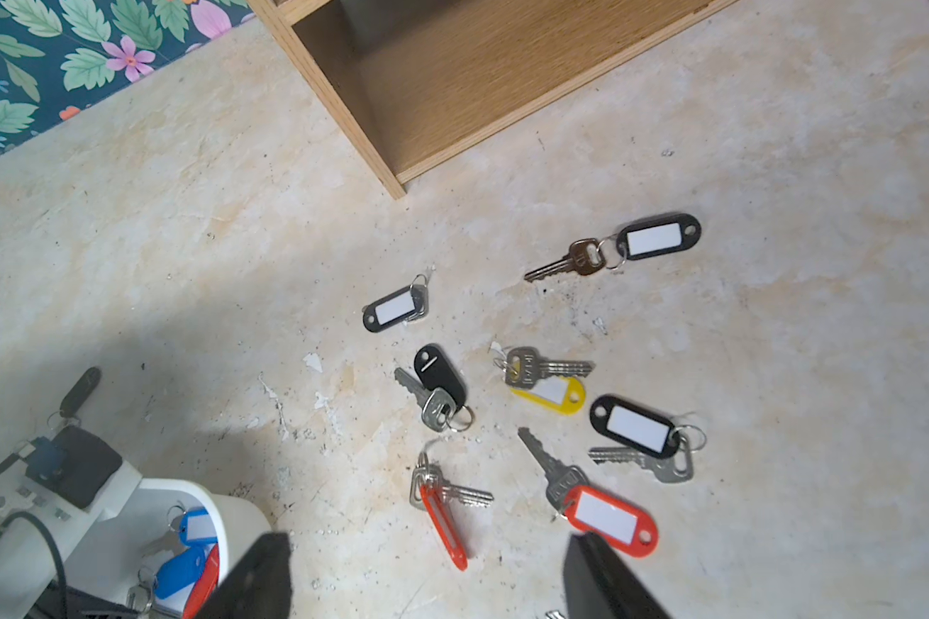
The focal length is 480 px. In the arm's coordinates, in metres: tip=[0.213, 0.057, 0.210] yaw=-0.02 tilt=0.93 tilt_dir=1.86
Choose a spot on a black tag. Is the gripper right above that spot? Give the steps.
Black tag: at (635, 426)
Going straight down, the gripper lands at: (550, 528)
Gap right in the picture ≈ 0.052 m
Gap up in the picture ≈ 0.050 m
Picture right, in the arm's axes = (cos(yaw), sin(yaw)) = (cos(-0.02), sin(-0.02)) = (1.000, -0.020)
Picture up, in the arm's axes = (-sin(yaw), cos(yaw)) = (0.020, 1.000)
Move = gap right × picture right + gap up × picture up = 0.052 × (1.000, -0.020) + 0.050 × (0.020, 1.000) = (0.053, 0.049) m
Target = tip + move = (0.213, 0.057) + (0.053, 0.049) = (0.266, 0.106) m
Distance to move = √(0.053² + 0.049²) = 0.072 m
Lined up (within 0.02 m)? 0.072 ≥ 0.02, so no
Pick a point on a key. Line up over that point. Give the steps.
Key: at (583, 260)
Going straight down, the gripper lands at: (550, 528)
Gap right in the picture ≈ 0.037 m
Gap up in the picture ≈ 0.150 m
Picture right, in the arm's axes = (cos(yaw), sin(yaw)) = (cos(-0.02), sin(-0.02)) = (1.000, -0.020)
Picture up, in the arm's axes = (-sin(yaw), cos(yaw)) = (0.020, 1.000)
Move = gap right × picture right + gap up × picture up = 0.037 × (1.000, -0.020) + 0.150 × (0.020, 1.000) = (0.040, 0.149) m
Target = tip + move = (0.213, 0.057) + (0.040, 0.149) = (0.253, 0.206) m
Distance to move = √(0.040² + 0.149²) = 0.154 m
Lined up before moving (within 0.02 m)? 0.154 ≥ 0.02, so no
